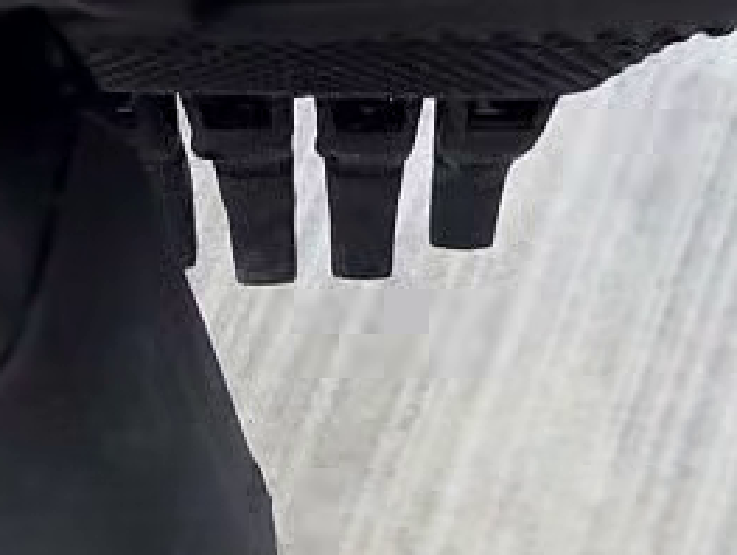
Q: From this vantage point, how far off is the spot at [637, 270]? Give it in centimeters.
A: Roughly 60.3 centimeters.
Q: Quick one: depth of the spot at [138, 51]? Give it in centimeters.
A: Maybe 7.3 centimeters.
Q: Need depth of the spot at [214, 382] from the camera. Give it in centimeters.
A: I'd estimate 7.8 centimeters.
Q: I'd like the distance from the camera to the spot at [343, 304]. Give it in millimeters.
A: The depth is 624 millimeters.
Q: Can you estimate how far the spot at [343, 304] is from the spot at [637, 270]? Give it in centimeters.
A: About 20.9 centimeters, straight-line.
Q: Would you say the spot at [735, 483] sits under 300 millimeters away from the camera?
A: no
